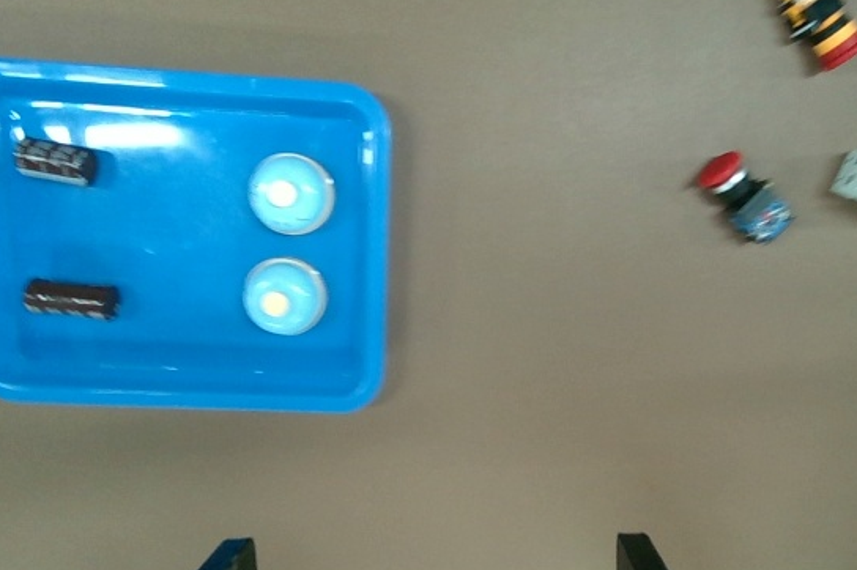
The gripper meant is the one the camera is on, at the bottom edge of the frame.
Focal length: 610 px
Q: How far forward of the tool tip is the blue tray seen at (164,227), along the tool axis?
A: 35.5 cm
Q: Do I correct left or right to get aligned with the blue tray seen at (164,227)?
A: Left
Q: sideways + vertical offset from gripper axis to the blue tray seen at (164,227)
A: Left by 24.5 cm / up by 10.1 cm
